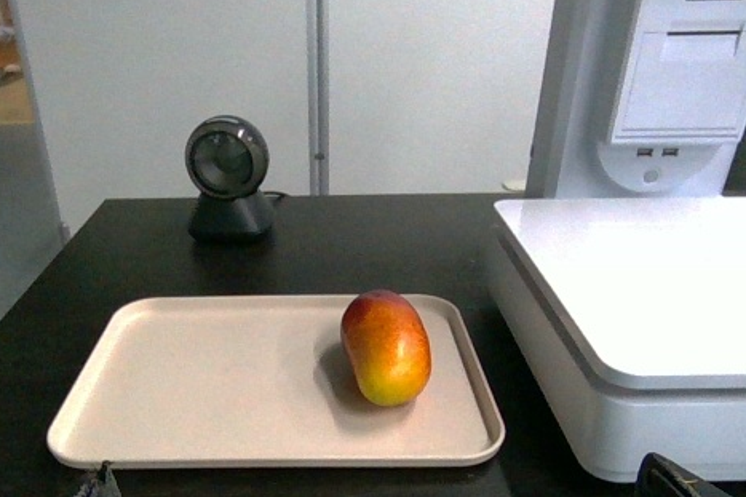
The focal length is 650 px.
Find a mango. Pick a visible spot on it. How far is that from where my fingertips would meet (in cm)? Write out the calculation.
Where the fingertips would meet: pixel (373, 482), depth ~ 10.0 cm
Mango: pixel (387, 347), depth ~ 44.7 cm
Forward = object depth - fingertip depth = 44.7 - 10.0 = 34.7 cm
Right of the fingertips ~ 4.0 cm
Down from the fingertips ~ -1.5 cm
Total distance = sqrt(forward**2 + right**2 + down**2) = sqrt(34.7**2 + 4.0**2 + (-1.5)**2) = 35.0 cm
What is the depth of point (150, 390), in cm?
49.3
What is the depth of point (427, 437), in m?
0.438
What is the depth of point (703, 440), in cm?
36.0
